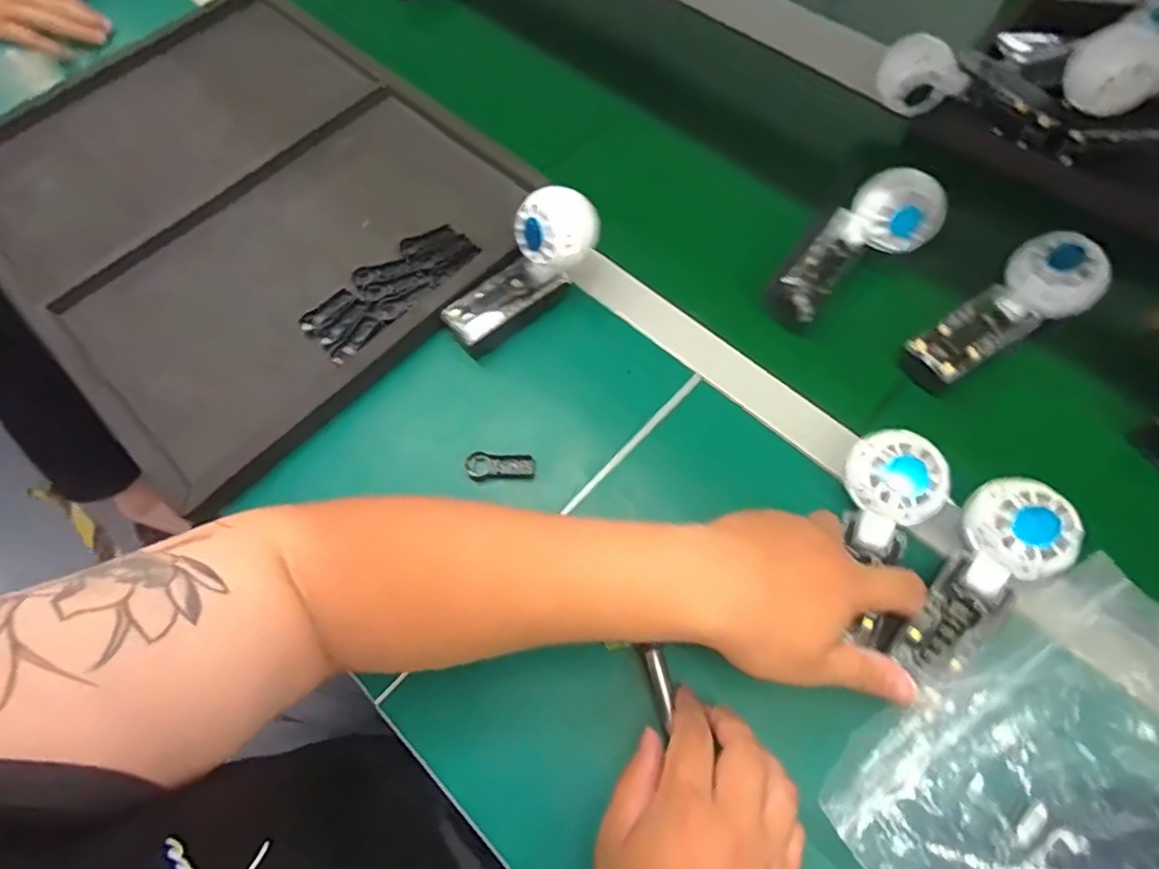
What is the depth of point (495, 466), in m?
0.469
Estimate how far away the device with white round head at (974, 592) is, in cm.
39.4
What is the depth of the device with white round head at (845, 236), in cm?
50.8
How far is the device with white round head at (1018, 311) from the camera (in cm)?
48.5
